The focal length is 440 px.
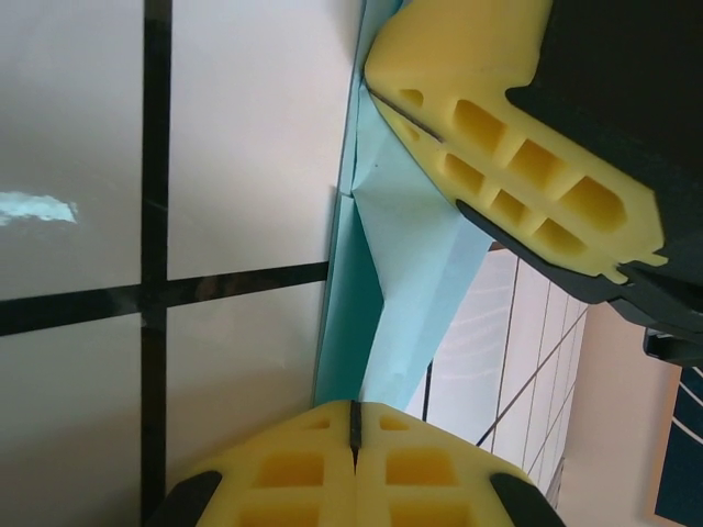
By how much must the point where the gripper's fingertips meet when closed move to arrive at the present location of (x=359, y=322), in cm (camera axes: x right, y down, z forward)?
(0.1, -2.1, 0.9)

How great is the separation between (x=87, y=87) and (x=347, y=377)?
7.7cm

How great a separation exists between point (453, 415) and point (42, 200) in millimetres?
164

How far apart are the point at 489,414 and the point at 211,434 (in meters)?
0.186

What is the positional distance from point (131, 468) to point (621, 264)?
0.086 metres

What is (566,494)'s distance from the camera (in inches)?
24.29

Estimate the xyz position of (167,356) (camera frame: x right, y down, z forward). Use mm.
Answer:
(-27, 13, 64)

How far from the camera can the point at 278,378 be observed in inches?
3.37

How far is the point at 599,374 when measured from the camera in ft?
1.890

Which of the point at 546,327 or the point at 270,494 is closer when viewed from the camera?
the point at 270,494

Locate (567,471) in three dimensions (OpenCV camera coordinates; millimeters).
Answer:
(310, 292, 612)

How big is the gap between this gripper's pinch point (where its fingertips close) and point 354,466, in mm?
28

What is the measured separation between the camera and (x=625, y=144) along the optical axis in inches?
2.24

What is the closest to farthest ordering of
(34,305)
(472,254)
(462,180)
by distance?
(34,305) < (462,180) < (472,254)

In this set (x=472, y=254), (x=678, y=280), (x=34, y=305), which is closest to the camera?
(x=34, y=305)

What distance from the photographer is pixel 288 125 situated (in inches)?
3.03

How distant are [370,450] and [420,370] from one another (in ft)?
0.216

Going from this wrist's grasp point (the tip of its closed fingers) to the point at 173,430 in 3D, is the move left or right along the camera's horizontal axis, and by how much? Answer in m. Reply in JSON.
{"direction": "left", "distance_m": 0.029}

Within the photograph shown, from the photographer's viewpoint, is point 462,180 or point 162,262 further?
point 462,180

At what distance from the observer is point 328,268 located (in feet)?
0.306

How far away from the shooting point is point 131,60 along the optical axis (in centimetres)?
5.4

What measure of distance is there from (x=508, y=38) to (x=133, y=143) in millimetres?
54

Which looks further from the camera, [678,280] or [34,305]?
[678,280]

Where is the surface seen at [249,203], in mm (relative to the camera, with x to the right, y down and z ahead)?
(-17, -10, 73)

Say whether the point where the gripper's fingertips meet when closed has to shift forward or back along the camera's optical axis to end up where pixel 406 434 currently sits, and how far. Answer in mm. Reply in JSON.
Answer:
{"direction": "back", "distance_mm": 18}

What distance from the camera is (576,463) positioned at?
60.5 cm

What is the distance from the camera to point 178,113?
60 mm
